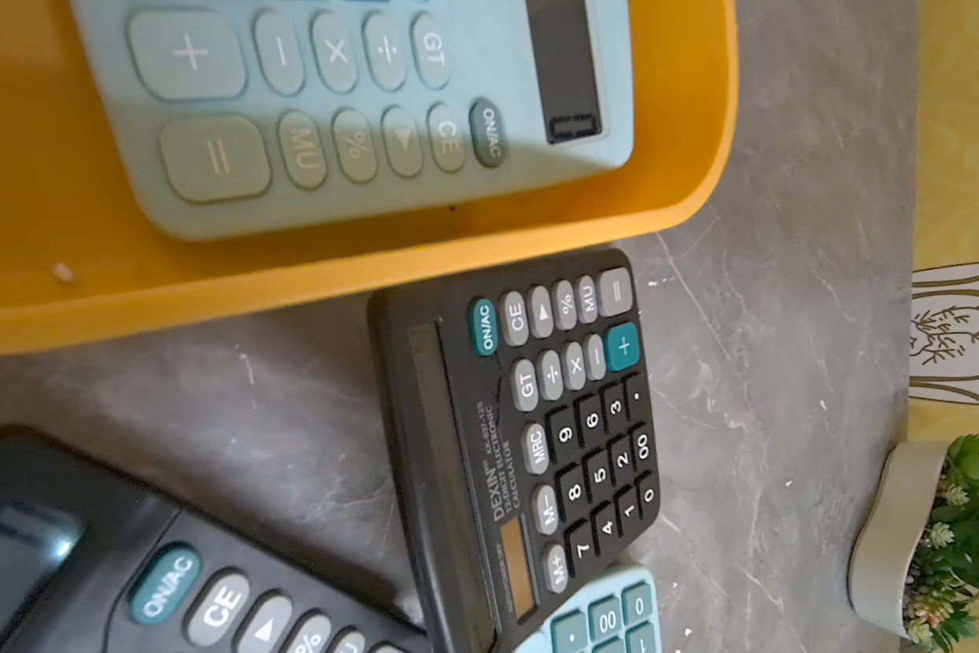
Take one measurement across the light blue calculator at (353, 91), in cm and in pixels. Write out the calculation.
Actual size ~ 14.5 cm
Edges: (99, 91), (631, 91)
Size in pixels = 631 - 99 = 532 px
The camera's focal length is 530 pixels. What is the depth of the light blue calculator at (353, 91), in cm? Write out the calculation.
Distance = focal length * actual size / size in pixels = 530 * 14.5 / 532 = 14.4 cm
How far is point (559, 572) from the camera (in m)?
0.196
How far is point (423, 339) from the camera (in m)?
0.147
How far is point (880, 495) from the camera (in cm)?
45.2
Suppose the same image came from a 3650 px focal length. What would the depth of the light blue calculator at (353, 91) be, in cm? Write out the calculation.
Distance = focal length * actual size / size in pixels = 3650 * 14.5 / 532 = 99.5 cm
